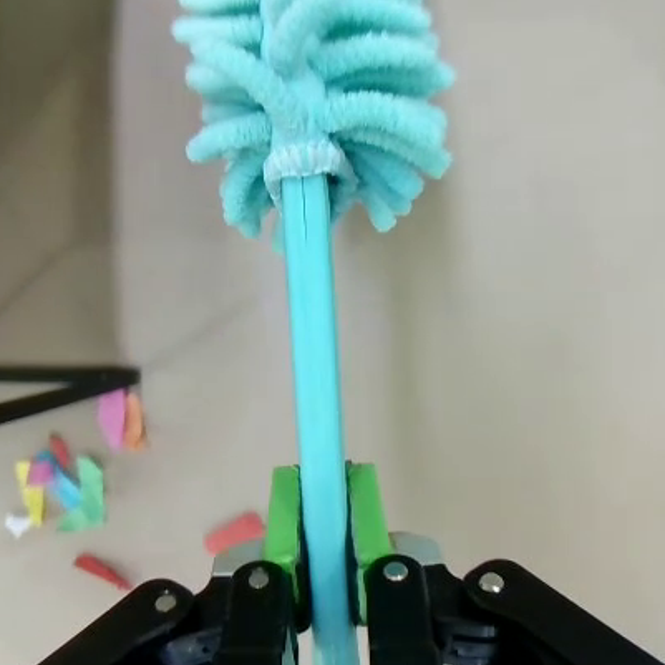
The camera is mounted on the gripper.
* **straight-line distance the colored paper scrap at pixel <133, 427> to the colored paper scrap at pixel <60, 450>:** 7.0 centimeters.
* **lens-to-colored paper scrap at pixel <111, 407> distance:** 40.5 centimeters.
